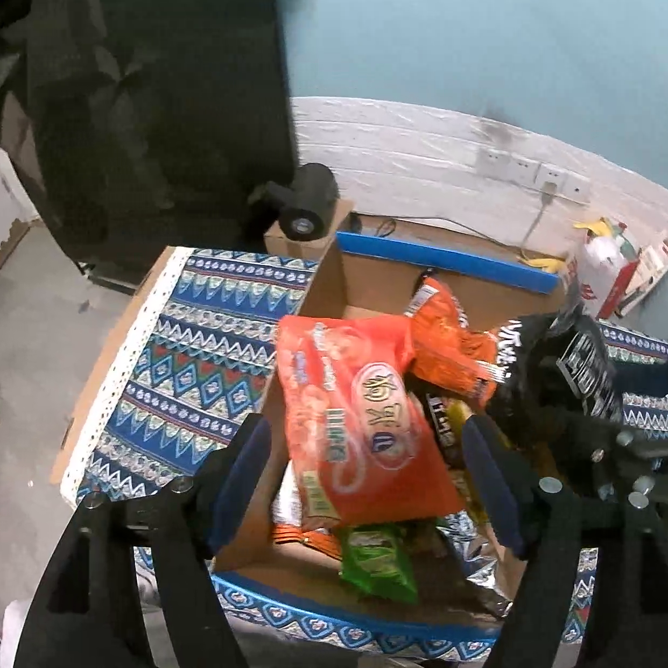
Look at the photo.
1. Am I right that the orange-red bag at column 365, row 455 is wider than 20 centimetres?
No.
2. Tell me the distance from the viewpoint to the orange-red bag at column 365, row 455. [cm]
19.1 centimetres.
